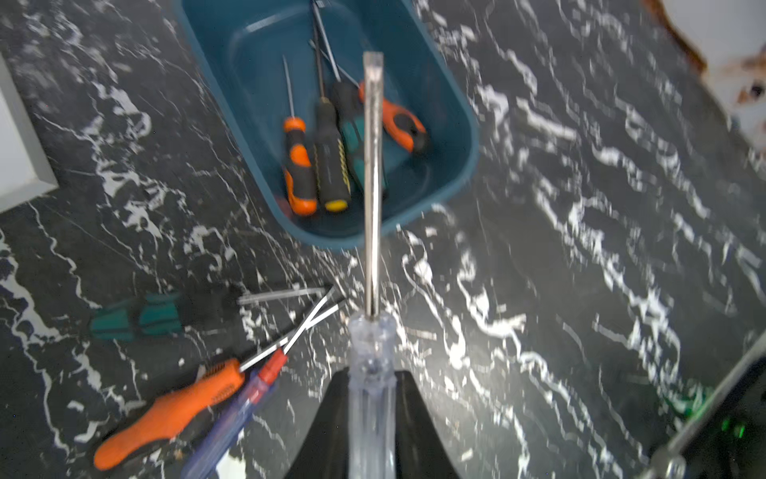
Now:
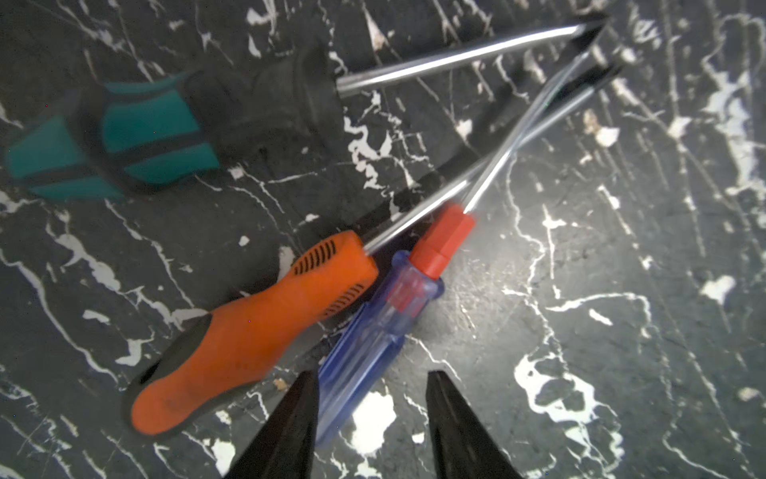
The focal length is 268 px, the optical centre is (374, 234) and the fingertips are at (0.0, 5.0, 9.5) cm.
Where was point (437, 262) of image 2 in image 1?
[269, 376]
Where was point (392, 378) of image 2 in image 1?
[246, 447]
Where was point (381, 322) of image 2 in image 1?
[240, 406]
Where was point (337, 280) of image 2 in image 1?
[222, 383]
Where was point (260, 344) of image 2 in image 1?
[175, 418]
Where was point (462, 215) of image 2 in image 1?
[283, 354]
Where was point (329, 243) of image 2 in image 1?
[223, 364]
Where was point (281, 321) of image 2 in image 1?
[190, 405]
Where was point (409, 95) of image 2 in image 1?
[271, 301]
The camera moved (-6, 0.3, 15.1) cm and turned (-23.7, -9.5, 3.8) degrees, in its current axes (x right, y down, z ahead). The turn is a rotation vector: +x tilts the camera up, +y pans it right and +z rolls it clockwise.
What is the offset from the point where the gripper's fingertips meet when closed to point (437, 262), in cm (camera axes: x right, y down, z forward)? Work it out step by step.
Match in image 1: (269, 376)
Lens distortion: small
With the camera's turn undone = (269, 376) rotated by (23.7, 9.5, -3.8) degrees = (331, 255)
Disparity in x = 331 − 437 = -106 px
Pixels from centre = 331 − 374 = -43 px
Depth = (focal length × move right − pixels from centre × move ahead) / disparity = (268 × (-6) − (-43) × 15.1) / (-106) = (-1608 − (-649.3)) / (-106) = -958.7 / (-106) = 9.0 cm
Right of the camera = (x − centre x) × depth / focal length = (437 − 374) × 9.0 / 268 = 2.1 cm
Down from the camera = (y − centre y) × depth / focal length = (262 − 234) × 9.0 / 268 = 0.9 cm
Offset = (right, down, depth) − fingertips = (2.1, 0.9, 9.0) − (0.0, 5.0, 9.5) = (2.1, -4.1, -0.5) cm
If I closed now, would that point be between the fingertips? no
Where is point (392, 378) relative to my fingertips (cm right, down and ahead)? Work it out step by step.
Match in image 1: (246, 447)
Lens distortion: small, but non-square pixels can throw off triangulation
Estimated depth ≈ 11.5 cm
Right of the camera ≈ 0.8 cm
Down from the camera ≈ 5.8 cm
Offset = (right, down, depth) − fingertips = (0.8, 5.8, 11.5) − (0.0, 5.0, 9.5) = (0.8, 0.8, 2.0) cm
If I closed now, would that point be between the fingertips? maybe
